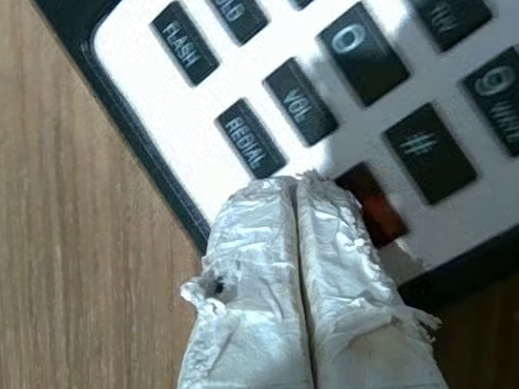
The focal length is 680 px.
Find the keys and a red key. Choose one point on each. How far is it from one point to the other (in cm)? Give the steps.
Keys: at (377, 59), depth ~ 10.9 cm
Red key: at (374, 203), depth ~ 11.6 cm
Difference across the image ~ 2.3 cm
Depth difference = 11.6 - 10.9 = 0.7 cm
Straight-line distance = sqrt(difference across the image**2 + depth difference**2) = sqrt(2.3**2 + 0.7**2) = 2.4 cm
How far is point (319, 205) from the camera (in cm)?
11.0
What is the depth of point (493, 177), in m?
0.107
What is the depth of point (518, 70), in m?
0.100
